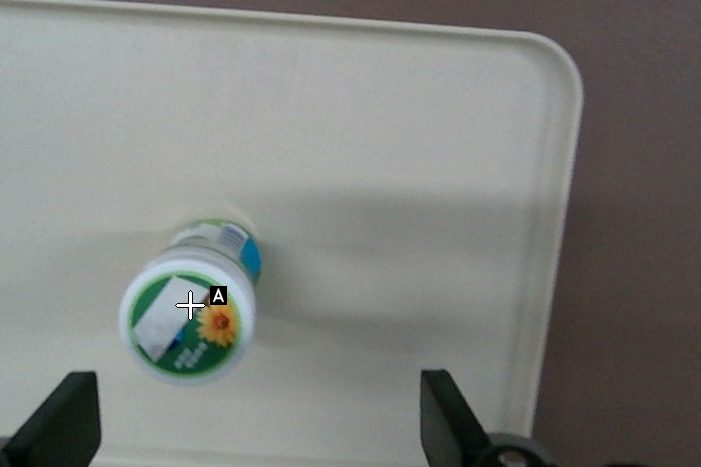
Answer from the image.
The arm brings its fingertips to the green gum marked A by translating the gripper 29 mm left, 3 mm up and 48 mm forward.
